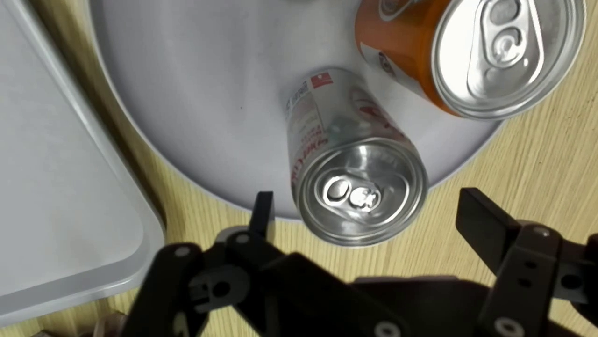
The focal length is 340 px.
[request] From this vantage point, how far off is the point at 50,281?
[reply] around 28 cm
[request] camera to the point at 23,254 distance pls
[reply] around 27 cm
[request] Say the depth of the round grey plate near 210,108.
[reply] around 22 cm
